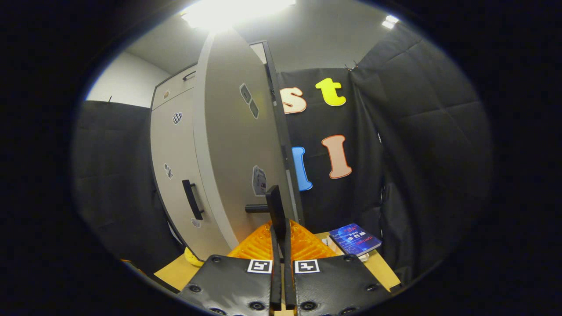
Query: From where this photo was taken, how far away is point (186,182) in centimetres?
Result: 33.1 centimeters
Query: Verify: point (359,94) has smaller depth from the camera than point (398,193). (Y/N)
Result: N
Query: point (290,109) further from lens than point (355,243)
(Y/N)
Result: Y
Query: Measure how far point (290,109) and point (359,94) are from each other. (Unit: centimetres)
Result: 56.5 centimeters
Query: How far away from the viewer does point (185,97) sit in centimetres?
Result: 34.6 centimeters
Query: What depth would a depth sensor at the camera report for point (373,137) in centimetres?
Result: 79.8 centimeters
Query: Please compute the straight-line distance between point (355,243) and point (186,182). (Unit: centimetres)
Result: 72.5 centimeters
